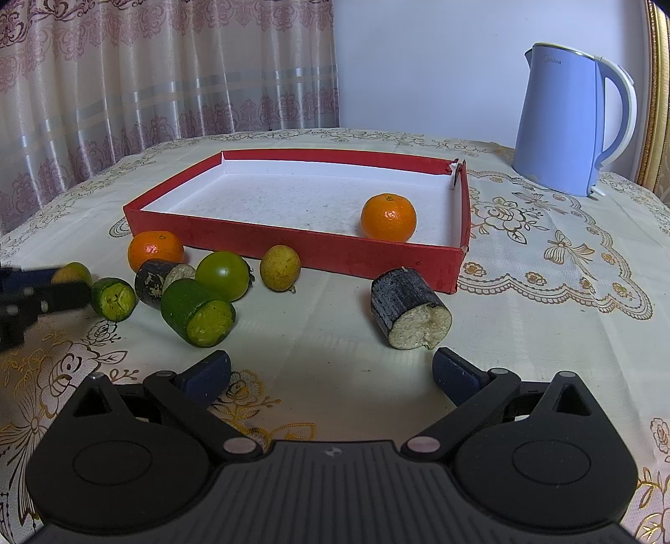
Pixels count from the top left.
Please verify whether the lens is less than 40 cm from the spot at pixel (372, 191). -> yep
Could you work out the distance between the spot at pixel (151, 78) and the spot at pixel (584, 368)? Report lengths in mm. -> approx. 1175 mm
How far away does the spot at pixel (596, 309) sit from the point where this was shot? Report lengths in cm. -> approx. 17.6 cm
